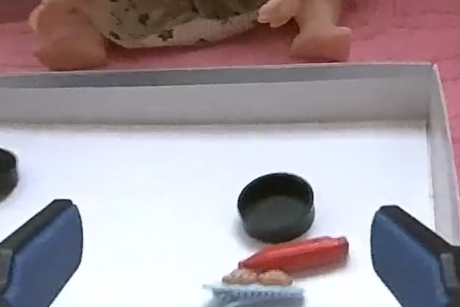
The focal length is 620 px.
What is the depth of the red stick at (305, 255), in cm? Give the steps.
Actual size ~ 4.3 cm
Edges: (244, 268), (348, 247)
Size in pixels = sqrt((348 - 244)**2 + (268 - 247)**2) = 106 px
Distance from the camera = focal length * actual size / size in pixels = 620 * 4.3 / 106 = 25.2 cm
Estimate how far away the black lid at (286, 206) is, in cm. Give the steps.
Actual size ~ 3.3 cm
Edges: (239, 211), (314, 204)
Size in pixels = sqrt((314 - 239)**2 + (211 - 204)**2) = 75 px
Distance from the camera = focal length * actual size / size in pixels = 620 * 3.3 / 75 = 27.3 cm
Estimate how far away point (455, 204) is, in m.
0.217
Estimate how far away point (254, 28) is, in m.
0.410
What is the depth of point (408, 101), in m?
0.303
